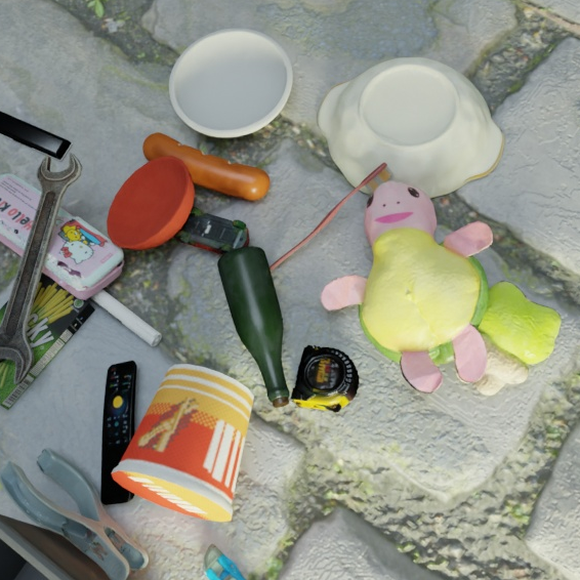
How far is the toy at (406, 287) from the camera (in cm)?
97.9
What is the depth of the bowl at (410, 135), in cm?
107.1
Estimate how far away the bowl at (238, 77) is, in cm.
113.7
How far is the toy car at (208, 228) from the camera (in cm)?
106.8
